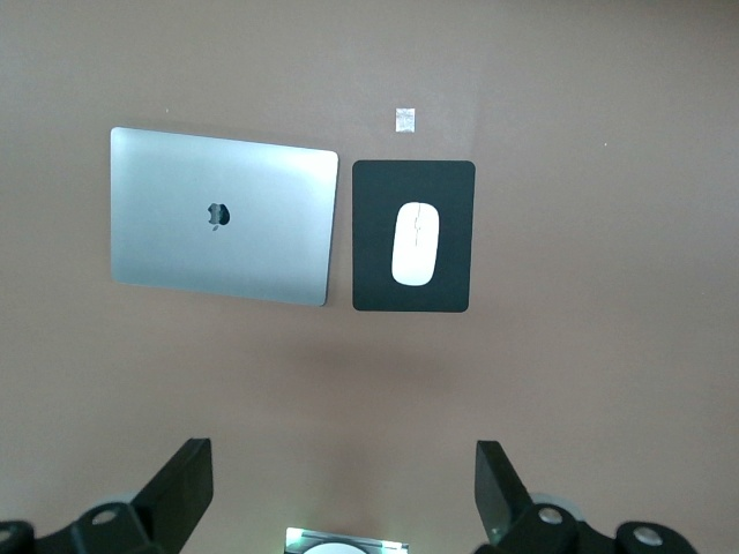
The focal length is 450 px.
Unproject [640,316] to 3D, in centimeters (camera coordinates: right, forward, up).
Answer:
(37.8, 62.9, -4.9)

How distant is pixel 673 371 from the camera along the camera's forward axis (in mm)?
644

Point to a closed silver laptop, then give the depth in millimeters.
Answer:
(219, 214), 603 millimeters

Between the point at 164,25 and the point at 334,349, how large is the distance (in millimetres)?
481

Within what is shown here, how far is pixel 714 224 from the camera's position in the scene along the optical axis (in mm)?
600

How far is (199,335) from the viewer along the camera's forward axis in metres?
0.650

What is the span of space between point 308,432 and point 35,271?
1.508 feet

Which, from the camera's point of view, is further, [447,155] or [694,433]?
[694,433]

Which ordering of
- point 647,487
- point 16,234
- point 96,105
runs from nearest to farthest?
point 96,105 → point 16,234 → point 647,487

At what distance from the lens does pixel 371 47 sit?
56.5 cm

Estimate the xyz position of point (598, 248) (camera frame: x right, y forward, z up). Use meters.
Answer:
(0.310, 0.611, 0.046)

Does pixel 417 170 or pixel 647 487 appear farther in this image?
pixel 647 487

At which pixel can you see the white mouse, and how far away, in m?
(416, 244), 0.615 m

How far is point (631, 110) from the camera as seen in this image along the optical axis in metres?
0.572

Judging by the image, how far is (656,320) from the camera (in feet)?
2.065

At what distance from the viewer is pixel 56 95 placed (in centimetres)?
58.6

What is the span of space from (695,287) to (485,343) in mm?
300

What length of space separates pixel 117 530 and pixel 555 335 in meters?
0.625

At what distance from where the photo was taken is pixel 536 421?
2.185 feet
